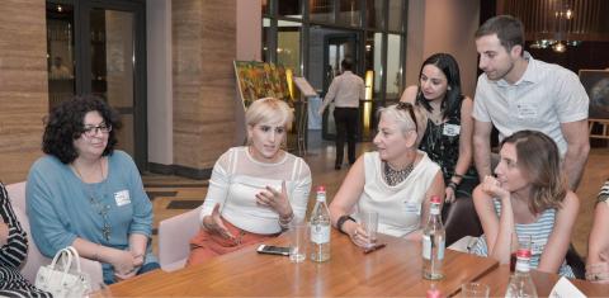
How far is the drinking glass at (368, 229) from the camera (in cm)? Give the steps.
Edges: (369, 209), (369, 248)
True size parallel to the image plane ≈ 15.3 cm
Apparent size = 248 − 209 = 39 px
Focal length ≈ 570 px
Depth = focal length × true size ÷ apparent size = 570 × 15.3 ÷ 39 = 223.6 cm
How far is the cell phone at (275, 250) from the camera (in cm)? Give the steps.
Edges: (257, 248), (289, 251)
True size parallel to the image plane ≈ 12.5 cm
Apparent size = √((289 − 257)² + (251 − 248)²) = 32 px
Depth = focal length × true size ÷ apparent size = 570 × 12.5 ÷ 32 = 222.7 cm
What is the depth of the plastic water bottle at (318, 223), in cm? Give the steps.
Edges: (320, 186), (320, 262)
True size parallel to the image plane ≈ 28.0 cm
Apparent size = 262 − 186 = 76 px
Depth = focal length × true size ÷ apparent size = 570 × 28.0 ÷ 76 = 210.0 cm
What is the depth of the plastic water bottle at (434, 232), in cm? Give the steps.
Edges: (433, 196), (433, 280)
True size parallel to the image plane ≈ 28.8 cm
Apparent size = 280 − 196 = 84 px
Depth = focal length × true size ÷ apparent size = 570 × 28.8 ÷ 84 = 195.4 cm
